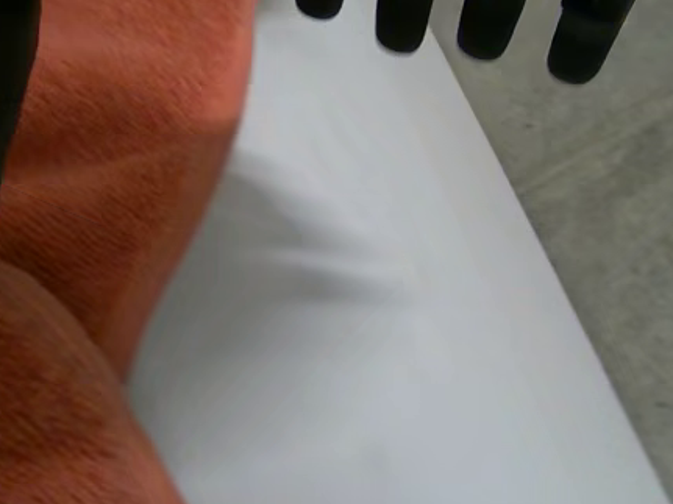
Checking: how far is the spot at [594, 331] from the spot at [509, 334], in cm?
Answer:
Around 14.4 cm.
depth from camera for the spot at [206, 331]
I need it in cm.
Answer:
I'd say 23.4 cm.
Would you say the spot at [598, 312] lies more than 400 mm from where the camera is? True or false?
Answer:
true
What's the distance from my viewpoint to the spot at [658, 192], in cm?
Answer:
About 50.0 cm from the camera.
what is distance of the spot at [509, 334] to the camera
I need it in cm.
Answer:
Its depth is about 40.9 cm.
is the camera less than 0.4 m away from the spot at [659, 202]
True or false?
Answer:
false
